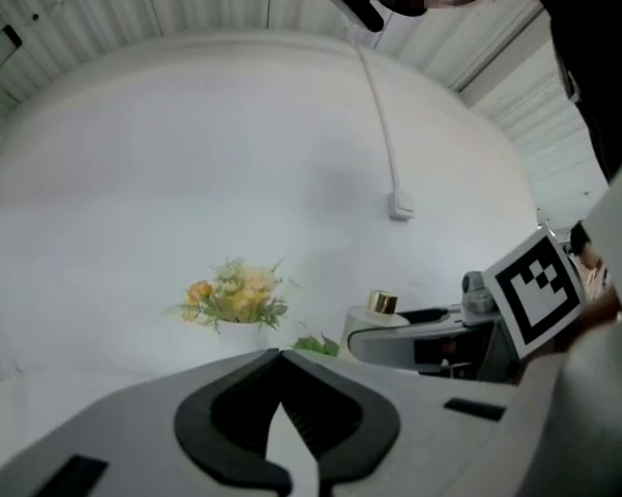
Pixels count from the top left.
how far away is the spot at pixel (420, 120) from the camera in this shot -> ~0.844 metres
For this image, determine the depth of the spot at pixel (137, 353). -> ~0.370 metres
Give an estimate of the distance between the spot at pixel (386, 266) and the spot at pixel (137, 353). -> ~0.885 metres
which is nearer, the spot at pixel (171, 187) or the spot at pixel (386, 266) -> the spot at pixel (171, 187)
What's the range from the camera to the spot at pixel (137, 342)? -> ~0.377 metres
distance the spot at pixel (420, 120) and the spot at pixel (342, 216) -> ~0.807 metres
